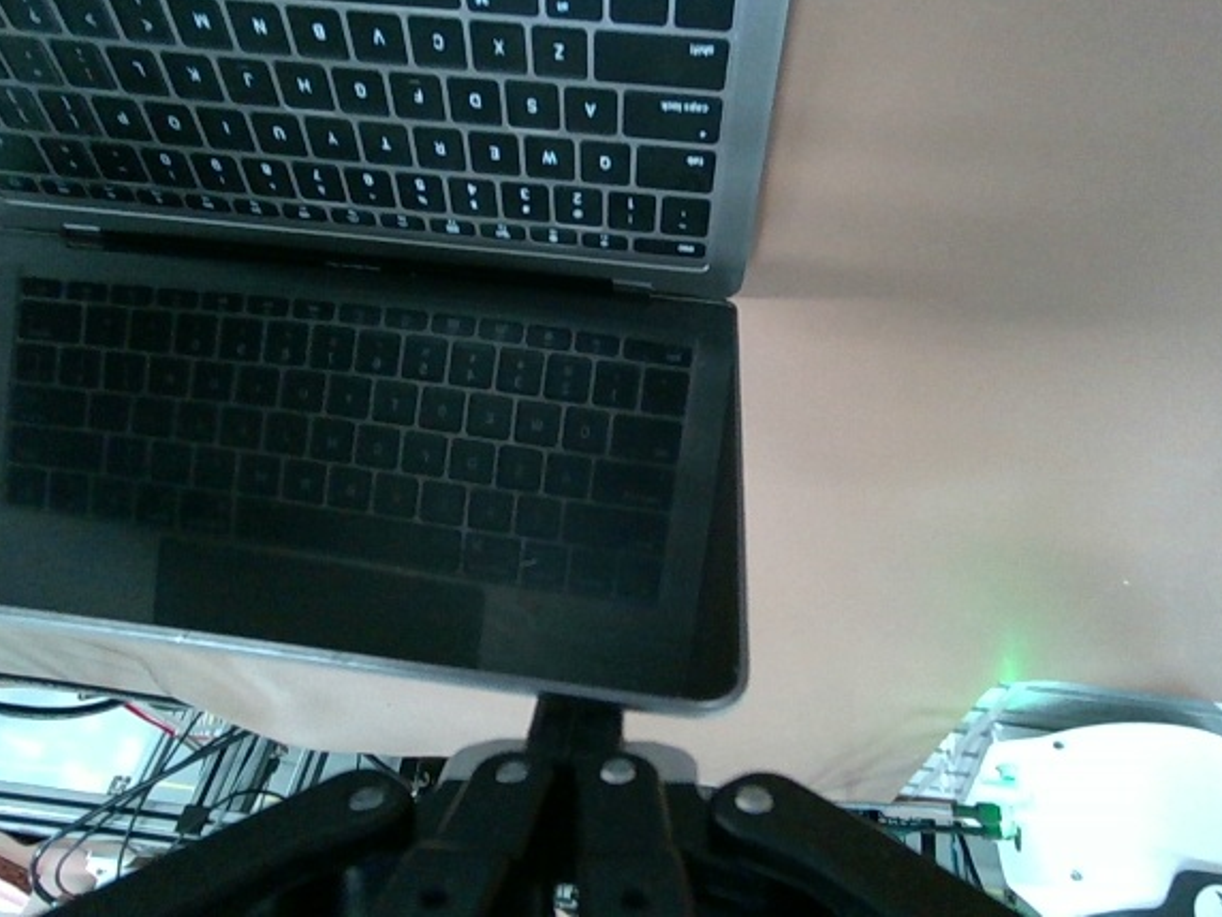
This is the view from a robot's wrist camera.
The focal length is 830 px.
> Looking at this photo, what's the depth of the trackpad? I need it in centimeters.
19.9 centimeters
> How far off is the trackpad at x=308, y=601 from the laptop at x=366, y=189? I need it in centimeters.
15.8 centimeters
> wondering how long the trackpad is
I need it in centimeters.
8.2 centimeters
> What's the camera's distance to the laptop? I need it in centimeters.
29.4 centimeters
